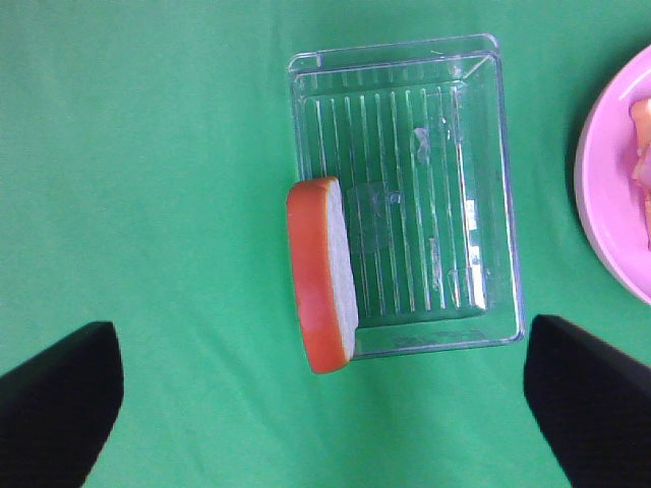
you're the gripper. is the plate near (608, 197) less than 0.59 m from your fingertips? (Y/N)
Y
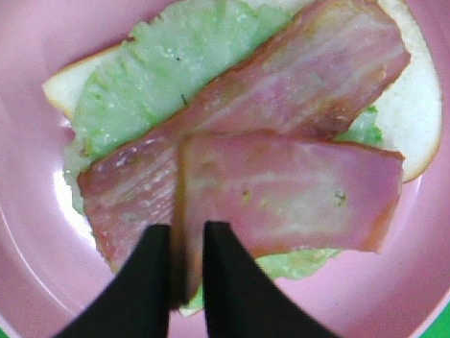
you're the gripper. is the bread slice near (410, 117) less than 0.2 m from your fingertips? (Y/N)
Y
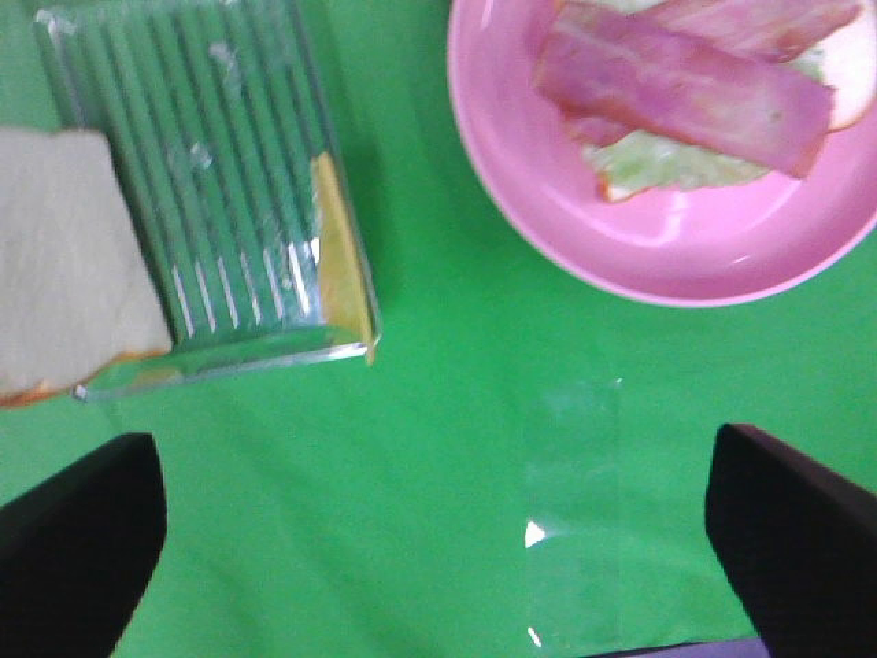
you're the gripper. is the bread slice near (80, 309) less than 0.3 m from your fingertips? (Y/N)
Y
